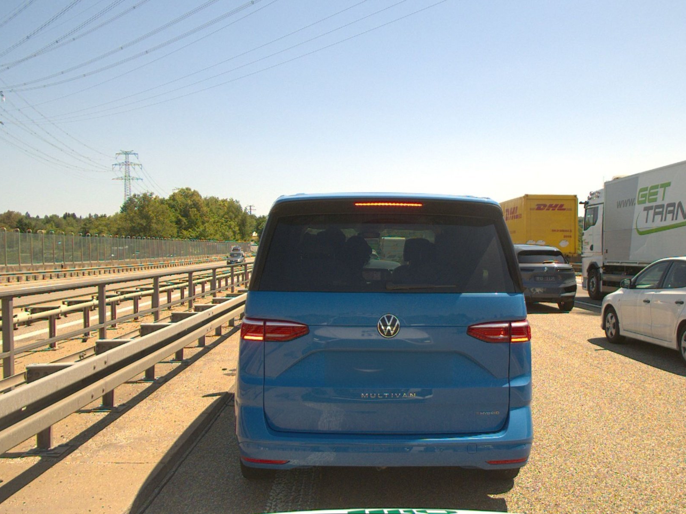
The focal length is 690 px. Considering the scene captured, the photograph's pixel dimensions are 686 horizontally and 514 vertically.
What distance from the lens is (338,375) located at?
4025 mm

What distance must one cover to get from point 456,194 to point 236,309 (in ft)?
23.6

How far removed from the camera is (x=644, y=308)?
10659 millimetres

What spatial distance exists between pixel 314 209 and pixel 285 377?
3.17 feet

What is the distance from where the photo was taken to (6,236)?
49.0 meters

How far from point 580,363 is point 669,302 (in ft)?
5.40

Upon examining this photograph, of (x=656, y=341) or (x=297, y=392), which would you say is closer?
(x=297, y=392)

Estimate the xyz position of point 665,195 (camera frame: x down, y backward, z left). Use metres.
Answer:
(-1.49, -17.46, -8.27)

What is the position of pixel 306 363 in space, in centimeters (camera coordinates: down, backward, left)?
(60, -409, 21)

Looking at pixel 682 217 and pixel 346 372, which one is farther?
pixel 682 217

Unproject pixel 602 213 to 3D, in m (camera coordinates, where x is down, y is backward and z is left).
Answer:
(-1.33, -22.02, -8.36)

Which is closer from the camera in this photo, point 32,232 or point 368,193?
point 368,193

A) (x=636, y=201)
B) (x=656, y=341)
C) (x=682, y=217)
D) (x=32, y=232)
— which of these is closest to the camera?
(x=656, y=341)

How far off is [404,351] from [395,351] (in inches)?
2.2

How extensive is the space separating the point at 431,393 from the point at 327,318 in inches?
28.7

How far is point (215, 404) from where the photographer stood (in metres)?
6.63

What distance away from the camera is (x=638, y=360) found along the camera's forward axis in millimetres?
9870

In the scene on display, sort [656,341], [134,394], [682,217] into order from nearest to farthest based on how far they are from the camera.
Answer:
1. [134,394]
2. [656,341]
3. [682,217]

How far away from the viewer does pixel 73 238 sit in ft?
200

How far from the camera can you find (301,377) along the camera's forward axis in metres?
4.04

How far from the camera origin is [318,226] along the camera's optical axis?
13.4 ft

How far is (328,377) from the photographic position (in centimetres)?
403

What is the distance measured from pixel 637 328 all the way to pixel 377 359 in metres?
8.21
